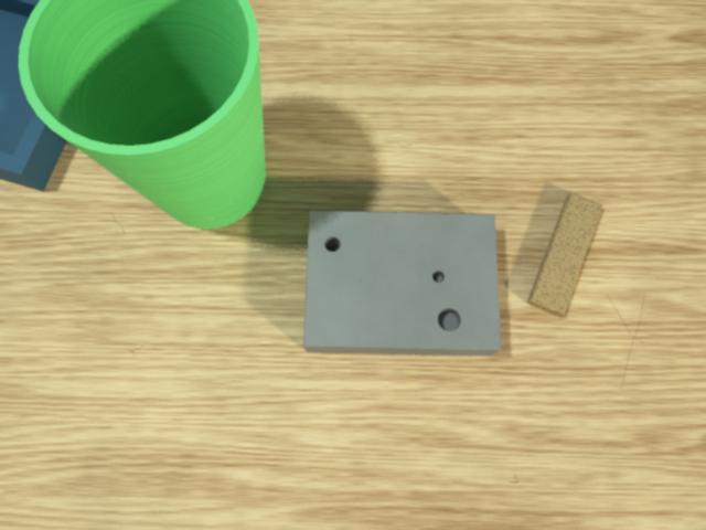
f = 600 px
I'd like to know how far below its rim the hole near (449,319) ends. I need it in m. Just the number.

0.007

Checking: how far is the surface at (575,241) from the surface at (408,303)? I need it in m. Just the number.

0.084

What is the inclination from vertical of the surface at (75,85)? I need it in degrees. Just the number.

7

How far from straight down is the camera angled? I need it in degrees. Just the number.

16

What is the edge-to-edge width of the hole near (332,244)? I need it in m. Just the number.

0.007

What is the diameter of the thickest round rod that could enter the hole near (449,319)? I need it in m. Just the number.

0.010

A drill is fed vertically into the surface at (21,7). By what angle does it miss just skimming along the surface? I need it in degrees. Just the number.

1

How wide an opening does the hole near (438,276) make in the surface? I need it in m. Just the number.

0.005

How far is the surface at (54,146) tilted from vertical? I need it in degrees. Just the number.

0

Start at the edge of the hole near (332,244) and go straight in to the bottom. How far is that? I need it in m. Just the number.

0.012

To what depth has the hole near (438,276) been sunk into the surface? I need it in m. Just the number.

0.006

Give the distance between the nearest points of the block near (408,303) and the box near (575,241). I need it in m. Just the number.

0.017

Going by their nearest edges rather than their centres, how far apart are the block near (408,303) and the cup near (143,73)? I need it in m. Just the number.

0.026

